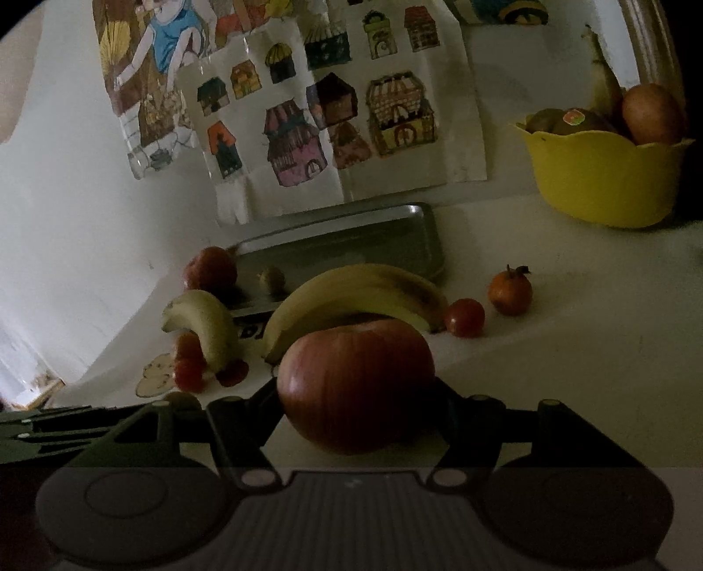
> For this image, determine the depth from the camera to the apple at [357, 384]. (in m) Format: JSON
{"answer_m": 0.107}
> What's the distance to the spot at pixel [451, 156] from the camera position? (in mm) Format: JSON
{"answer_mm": 371}
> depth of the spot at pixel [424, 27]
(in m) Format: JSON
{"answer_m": 0.282}
